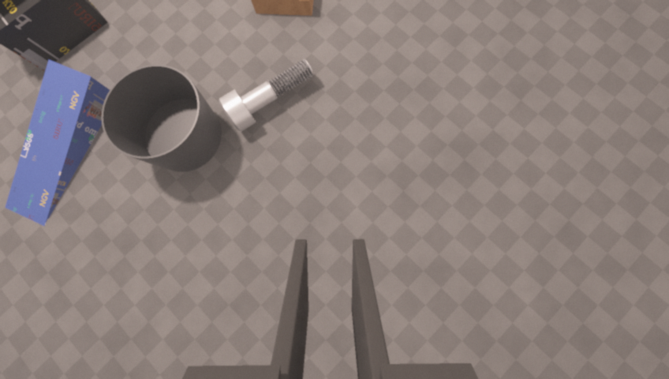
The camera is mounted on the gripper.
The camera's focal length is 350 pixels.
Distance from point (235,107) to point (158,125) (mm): 96
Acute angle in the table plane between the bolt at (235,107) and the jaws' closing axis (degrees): 32
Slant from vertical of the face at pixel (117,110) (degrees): 3
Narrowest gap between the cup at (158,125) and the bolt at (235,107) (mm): 10
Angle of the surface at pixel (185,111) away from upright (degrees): 90
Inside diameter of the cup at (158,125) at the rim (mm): 85
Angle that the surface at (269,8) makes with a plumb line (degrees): 0
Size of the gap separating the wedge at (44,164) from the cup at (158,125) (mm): 50
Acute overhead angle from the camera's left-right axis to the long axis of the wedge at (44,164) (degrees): 67
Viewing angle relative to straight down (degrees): 12
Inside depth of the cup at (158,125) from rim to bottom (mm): 57
